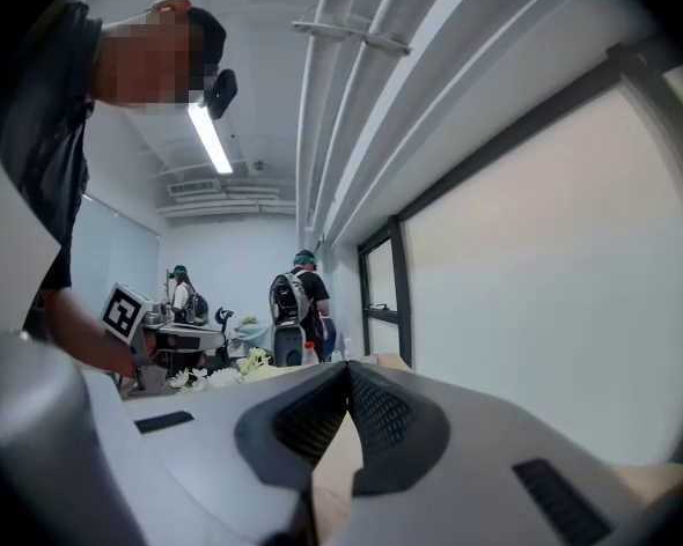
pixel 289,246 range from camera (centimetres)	299.9
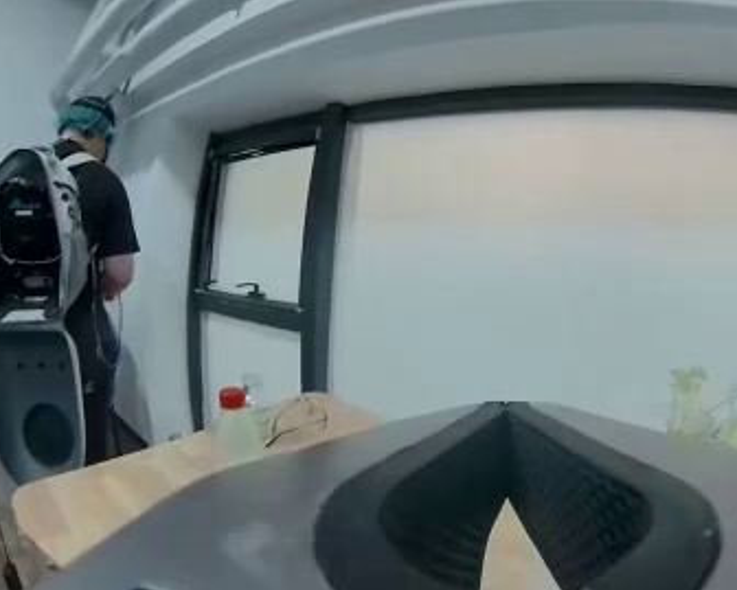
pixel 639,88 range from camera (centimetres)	66.6
